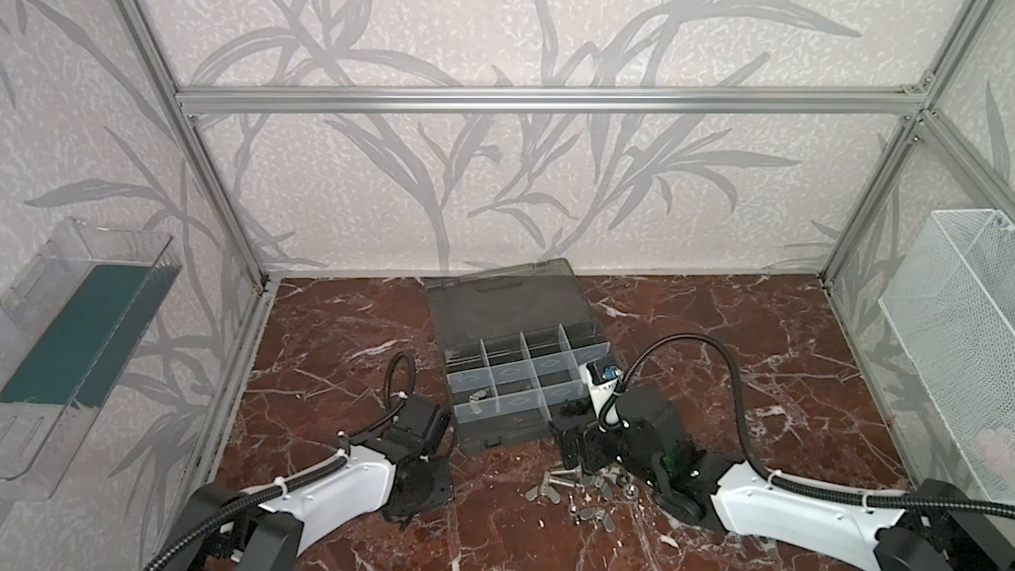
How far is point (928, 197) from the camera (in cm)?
100.1
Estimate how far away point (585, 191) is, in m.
1.14
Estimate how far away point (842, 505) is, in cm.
51.9
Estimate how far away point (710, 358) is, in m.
1.10
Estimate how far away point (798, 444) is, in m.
1.00
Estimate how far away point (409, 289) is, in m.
1.22
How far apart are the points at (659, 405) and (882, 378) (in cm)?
69.1
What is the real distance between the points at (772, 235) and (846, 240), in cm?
13.8
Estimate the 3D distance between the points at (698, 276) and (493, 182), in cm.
46.8
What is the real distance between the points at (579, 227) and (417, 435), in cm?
62.0
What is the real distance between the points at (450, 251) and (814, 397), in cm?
74.1
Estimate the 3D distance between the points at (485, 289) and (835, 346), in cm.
68.3
